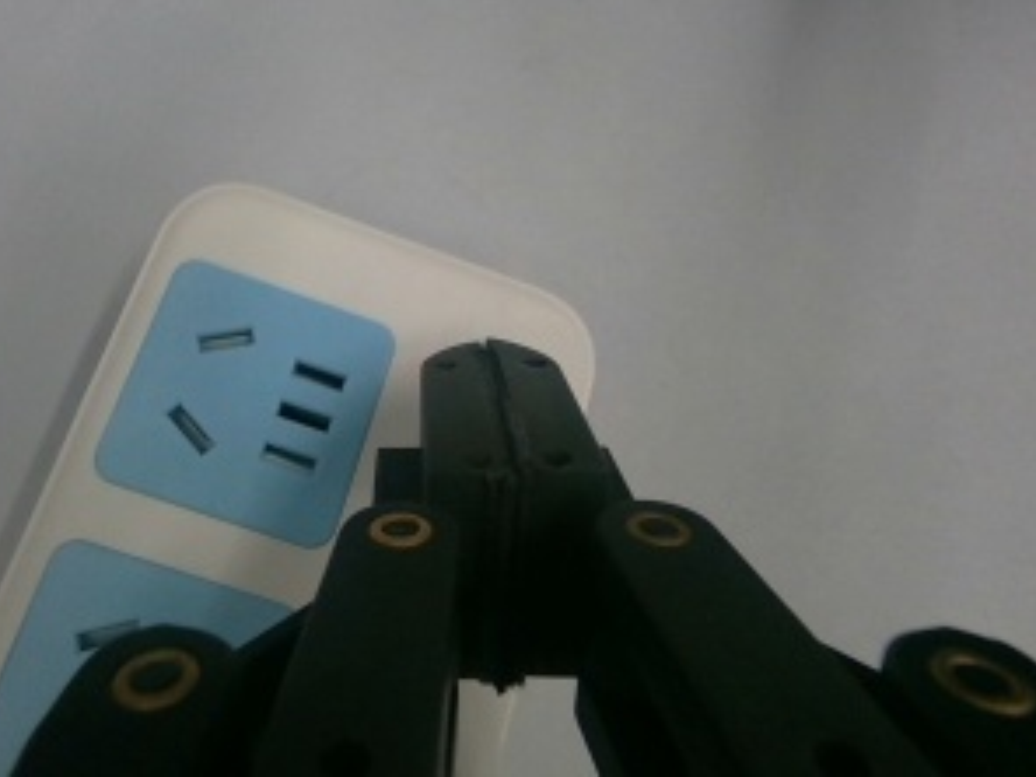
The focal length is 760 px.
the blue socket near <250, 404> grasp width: 3.4 cm.
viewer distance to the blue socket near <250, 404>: 10.9 cm.
